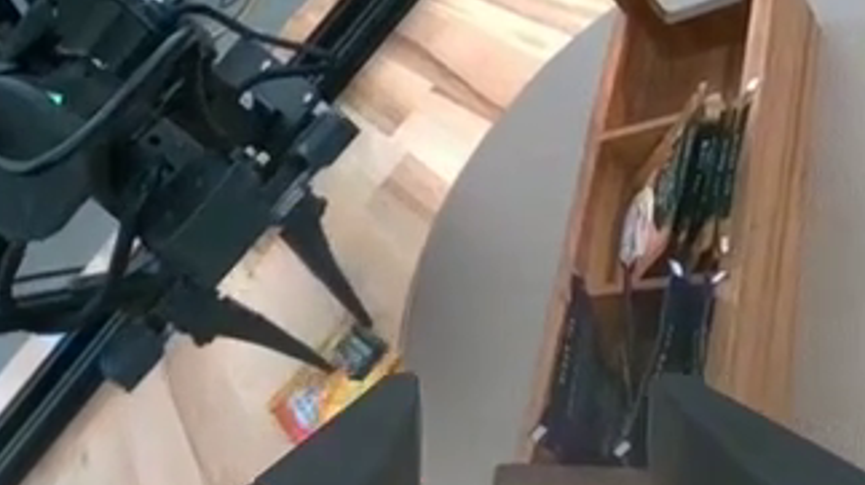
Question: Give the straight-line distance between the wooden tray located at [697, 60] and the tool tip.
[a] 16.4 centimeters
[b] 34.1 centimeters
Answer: b

